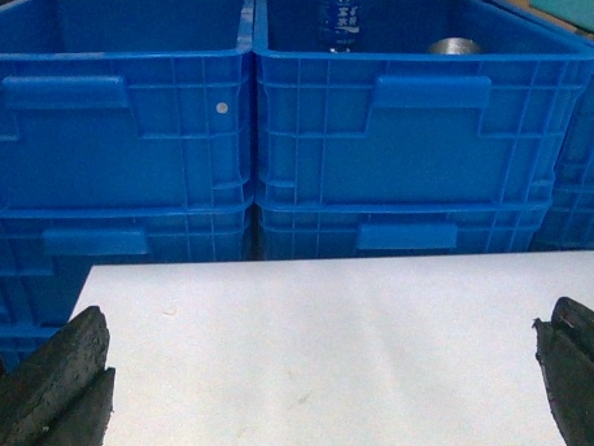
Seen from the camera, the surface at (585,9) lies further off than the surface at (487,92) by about 3.3 inches.
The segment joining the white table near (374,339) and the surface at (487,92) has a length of 9.4 inches.
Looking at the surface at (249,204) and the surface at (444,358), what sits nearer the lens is the surface at (444,358).
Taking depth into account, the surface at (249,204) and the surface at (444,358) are 9.1 inches apart.
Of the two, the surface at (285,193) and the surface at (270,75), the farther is the surface at (285,193).
